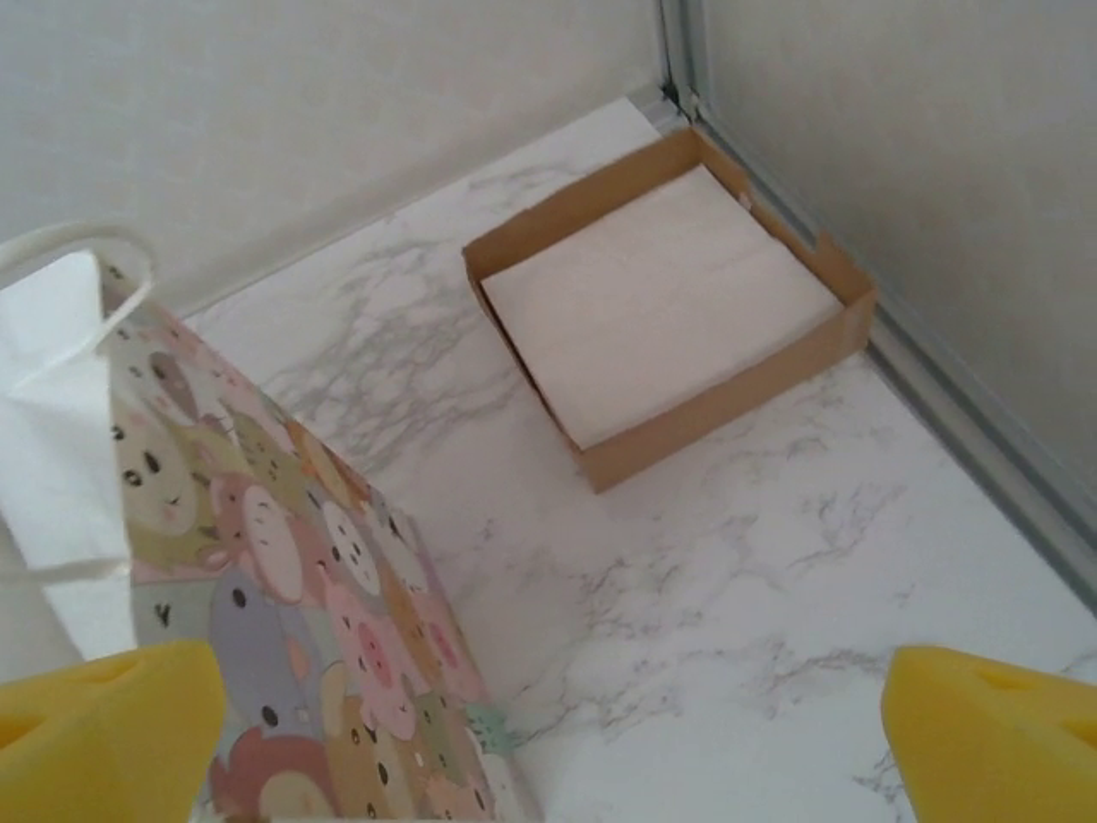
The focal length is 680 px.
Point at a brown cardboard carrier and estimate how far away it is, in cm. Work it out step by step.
Pixel: (580, 204)
Opposite edges: (524, 375), (787, 226)
Apparent span = sqrt((787 - 524)**2 + (375 - 226)**2) = 302 px
Actual span ~ 21.6 cm
Depth = focal length * actual span / apparent span = 680 * 21.6 / 302 = 48.6 cm
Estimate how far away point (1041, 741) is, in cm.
6.5
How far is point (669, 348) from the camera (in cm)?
45.8
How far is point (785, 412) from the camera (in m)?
0.434
